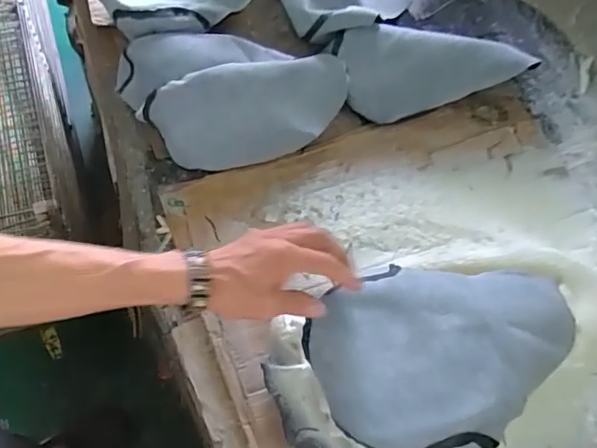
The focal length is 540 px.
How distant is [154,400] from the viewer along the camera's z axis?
134.2 centimetres

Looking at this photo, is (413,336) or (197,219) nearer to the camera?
(413,336)

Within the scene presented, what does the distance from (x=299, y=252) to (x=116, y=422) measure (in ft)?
3.476

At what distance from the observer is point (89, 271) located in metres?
0.401

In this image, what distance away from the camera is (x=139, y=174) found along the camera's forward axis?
0.808 metres

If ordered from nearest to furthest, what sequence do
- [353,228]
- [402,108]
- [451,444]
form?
[451,444] < [353,228] < [402,108]

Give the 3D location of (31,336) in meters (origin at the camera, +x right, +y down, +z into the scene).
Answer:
(-0.718, 0.303, 1.322)

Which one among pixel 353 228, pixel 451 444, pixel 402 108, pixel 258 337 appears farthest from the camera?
pixel 402 108

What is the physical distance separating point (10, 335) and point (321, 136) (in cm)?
101.8

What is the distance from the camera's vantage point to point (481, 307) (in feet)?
1.971

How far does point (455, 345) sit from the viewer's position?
22.11 inches

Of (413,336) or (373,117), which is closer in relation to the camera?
(413,336)

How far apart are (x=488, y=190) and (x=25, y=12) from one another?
1.041 m

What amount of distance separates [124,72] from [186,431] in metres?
0.916

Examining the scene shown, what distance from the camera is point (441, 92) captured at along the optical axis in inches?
33.13

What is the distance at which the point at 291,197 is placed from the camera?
776mm

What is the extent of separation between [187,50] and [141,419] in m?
0.949

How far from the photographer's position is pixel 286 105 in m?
0.764

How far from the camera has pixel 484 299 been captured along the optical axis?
24.08 inches

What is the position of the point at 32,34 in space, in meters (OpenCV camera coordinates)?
(-0.632, -0.451, 1.200)

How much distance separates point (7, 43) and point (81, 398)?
0.898m

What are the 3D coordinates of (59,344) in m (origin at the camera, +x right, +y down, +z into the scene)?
(-0.645, 0.325, 1.342)

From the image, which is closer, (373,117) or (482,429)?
(482,429)
